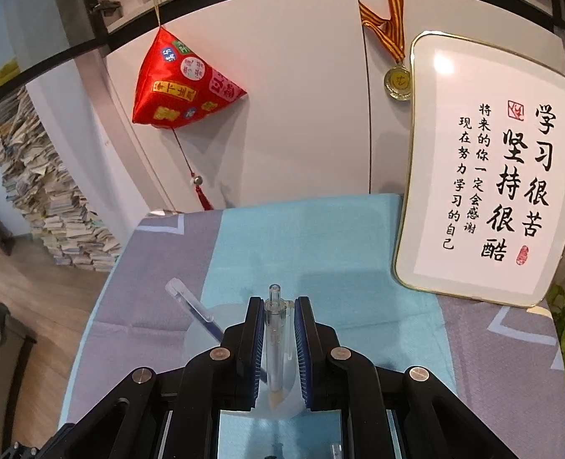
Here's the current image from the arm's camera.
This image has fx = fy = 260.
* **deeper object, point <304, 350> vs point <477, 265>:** point <477, 265>
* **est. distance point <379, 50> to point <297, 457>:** 55.3 centimeters
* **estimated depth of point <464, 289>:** 20.3 centimeters
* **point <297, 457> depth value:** 14.4 centimeters
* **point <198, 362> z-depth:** 7.1 centimeters
